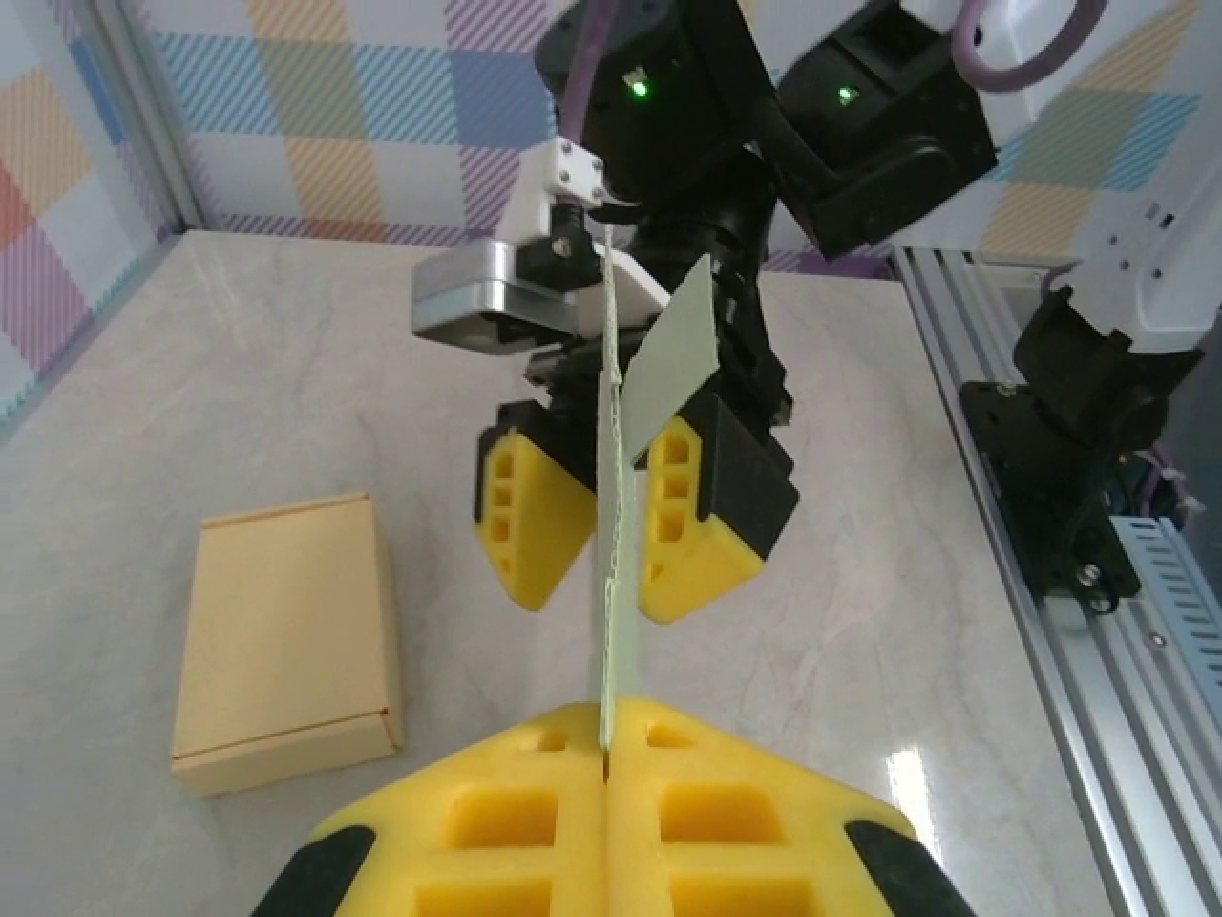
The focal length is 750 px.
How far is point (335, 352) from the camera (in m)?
0.62
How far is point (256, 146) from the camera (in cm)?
74.1
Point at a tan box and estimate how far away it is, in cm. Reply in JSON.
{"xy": [291, 660], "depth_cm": 38.7}
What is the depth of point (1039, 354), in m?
0.47
